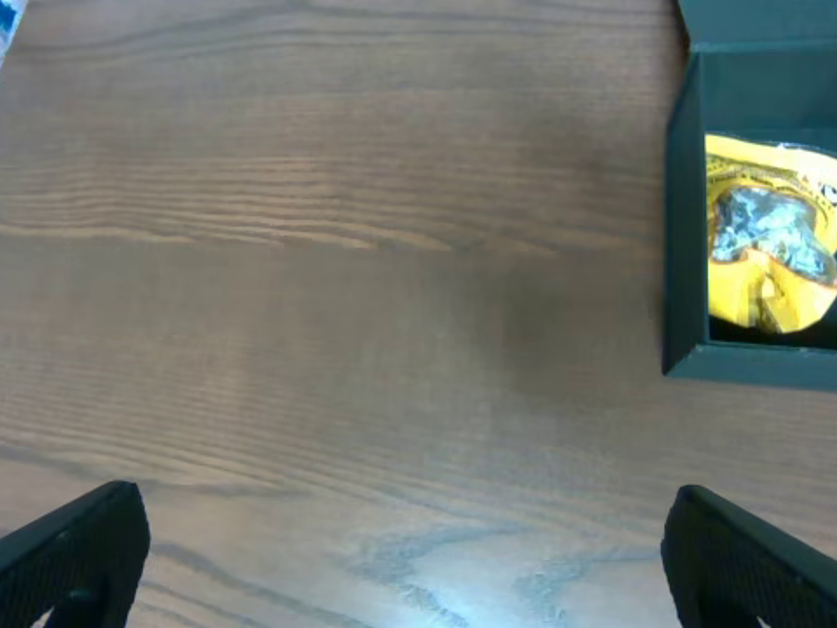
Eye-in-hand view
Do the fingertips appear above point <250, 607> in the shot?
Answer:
yes
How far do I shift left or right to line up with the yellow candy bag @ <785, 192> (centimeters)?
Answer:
right by 22.1
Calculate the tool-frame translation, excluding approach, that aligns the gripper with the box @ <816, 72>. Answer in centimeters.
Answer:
right by 24.4, up by 5.5
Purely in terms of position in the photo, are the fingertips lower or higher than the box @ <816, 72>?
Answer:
lower
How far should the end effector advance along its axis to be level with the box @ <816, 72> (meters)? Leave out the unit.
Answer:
0.288
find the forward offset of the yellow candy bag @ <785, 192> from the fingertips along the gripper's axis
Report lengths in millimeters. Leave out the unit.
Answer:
250
